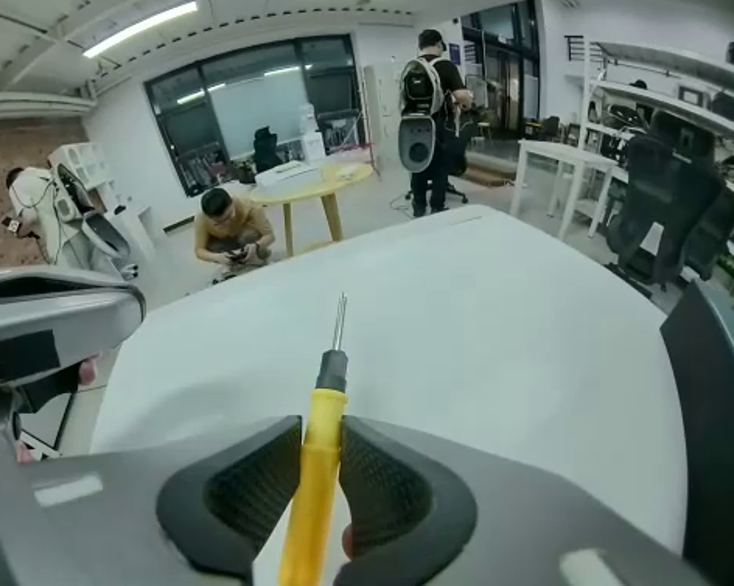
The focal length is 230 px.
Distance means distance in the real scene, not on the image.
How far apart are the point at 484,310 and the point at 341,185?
0.811 metres

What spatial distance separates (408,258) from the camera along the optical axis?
291 mm

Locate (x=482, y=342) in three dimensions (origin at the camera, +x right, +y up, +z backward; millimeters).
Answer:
(99, -41, -193)

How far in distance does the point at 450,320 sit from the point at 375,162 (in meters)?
4.389

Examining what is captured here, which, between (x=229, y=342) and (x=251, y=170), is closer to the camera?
(x=229, y=342)

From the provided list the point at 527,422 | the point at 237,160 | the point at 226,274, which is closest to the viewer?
the point at 527,422

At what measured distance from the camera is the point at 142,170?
8.853 ft

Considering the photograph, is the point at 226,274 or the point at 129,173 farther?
the point at 129,173

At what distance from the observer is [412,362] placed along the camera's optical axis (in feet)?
0.601

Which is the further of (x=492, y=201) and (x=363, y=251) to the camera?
(x=492, y=201)

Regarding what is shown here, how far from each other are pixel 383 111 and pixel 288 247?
369.1 cm

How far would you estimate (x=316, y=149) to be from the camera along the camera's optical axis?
11.593 ft

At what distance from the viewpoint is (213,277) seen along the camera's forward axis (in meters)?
1.963

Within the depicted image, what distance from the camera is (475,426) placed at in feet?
0.465

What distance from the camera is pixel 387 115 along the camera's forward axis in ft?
11.682

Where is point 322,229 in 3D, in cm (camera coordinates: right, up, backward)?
(-44.5, 66.4, -236.8)

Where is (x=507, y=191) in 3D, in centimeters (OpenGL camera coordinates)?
(185.9, 131.1, -283.6)

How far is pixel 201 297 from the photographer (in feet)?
0.872

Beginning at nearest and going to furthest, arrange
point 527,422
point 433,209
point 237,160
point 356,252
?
point 527,422, point 356,252, point 433,209, point 237,160

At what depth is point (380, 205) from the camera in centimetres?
270.4

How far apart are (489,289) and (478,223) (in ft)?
0.523

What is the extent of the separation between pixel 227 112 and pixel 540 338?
5048 millimetres

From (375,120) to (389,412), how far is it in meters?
4.698
